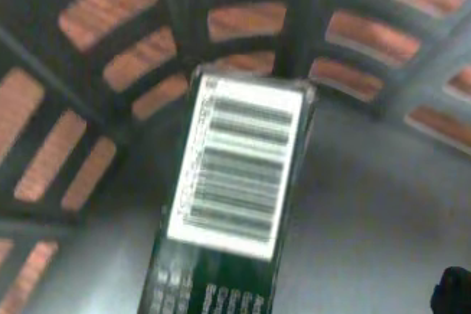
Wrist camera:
Give the two-axis move, ignoring depth, that centers the gripper on the dark box at <228, 216>. (Unit: mm) Reply in plain English. Answer: Jog 4 mm right and 23 mm up.
How far away from the viewer does the dark box at <228, 216> sit? (Unit: mm) Reply in plain English. Answer: I'd estimate 81 mm.
